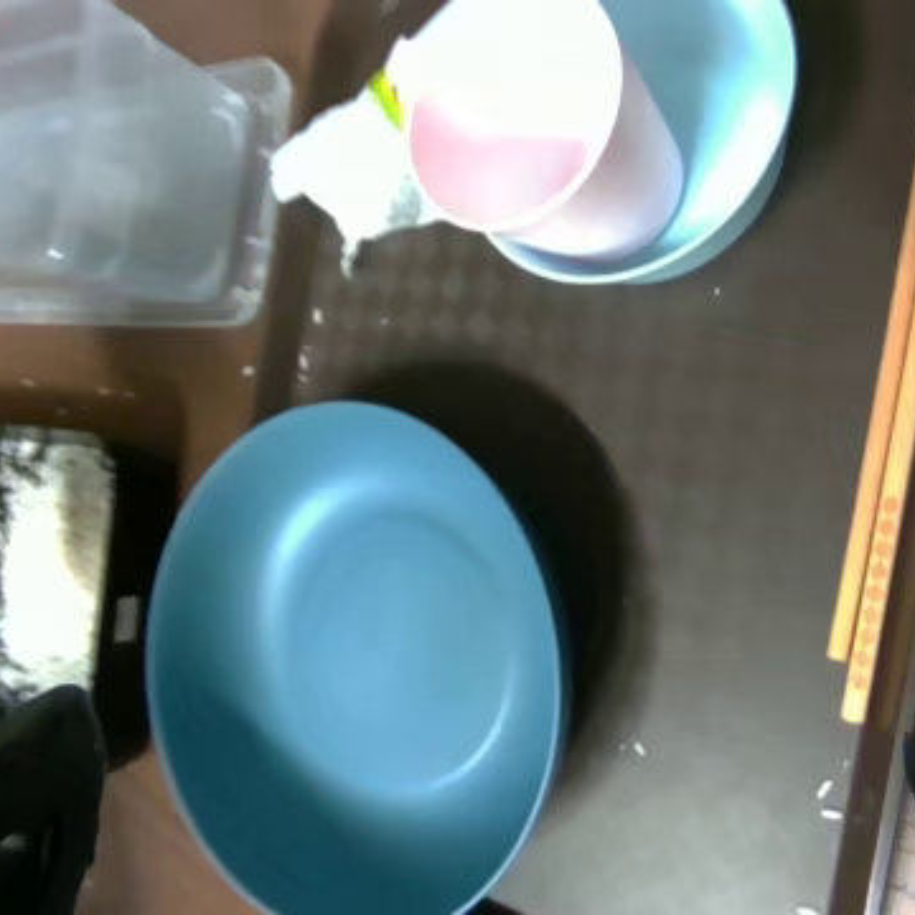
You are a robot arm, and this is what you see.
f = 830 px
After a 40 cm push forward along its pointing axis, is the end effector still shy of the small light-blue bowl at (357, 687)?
No
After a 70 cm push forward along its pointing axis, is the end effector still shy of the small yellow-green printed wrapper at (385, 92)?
No
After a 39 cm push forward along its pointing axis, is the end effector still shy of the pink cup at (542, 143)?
No
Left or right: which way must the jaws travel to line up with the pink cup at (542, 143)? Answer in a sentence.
With respect to the fingers, the pink cup at (542, 143) is located on the right.
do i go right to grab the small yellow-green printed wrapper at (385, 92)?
No
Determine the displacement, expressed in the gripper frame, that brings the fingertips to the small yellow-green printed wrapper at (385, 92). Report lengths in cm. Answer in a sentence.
In the end effector's own frame, reaching the small yellow-green printed wrapper at (385, 92) takes a move of 4.7 cm left, 6.6 cm up and 30.1 cm forward.
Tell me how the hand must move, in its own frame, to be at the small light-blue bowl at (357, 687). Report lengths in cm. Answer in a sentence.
Using the gripper's own axes, the move from the fingertips to the small light-blue bowl at (357, 687) is 6.2 cm left, 17.5 cm down and 21.8 cm forward.
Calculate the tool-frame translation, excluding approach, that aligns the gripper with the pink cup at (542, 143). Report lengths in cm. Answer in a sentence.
To line the gripper up with the pink cup at (542, 143) in its own frame, it should move 1.4 cm right and 5.3 cm up.
